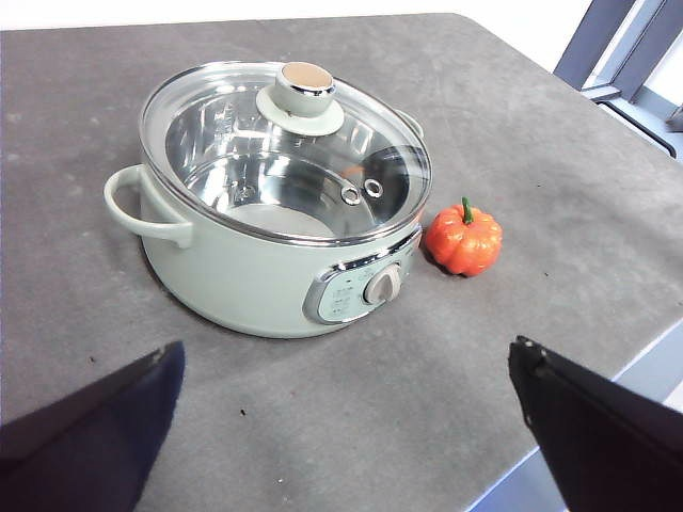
Q1. Answer false or true: the orange pumpkin would be the shorter one if set beside the pot at 283,181.
A1. True

Q2. If a lid made to fit the lid were put over the orange pumpkin, would it be too small?
A2. No

Q3. After a horizontal mirror of the image, is the lid found to the left or right of the orange pumpkin?
A3. Right

Q4. Which edge of the photo, right or left, is the orange pumpkin nearer to?
A4. Right

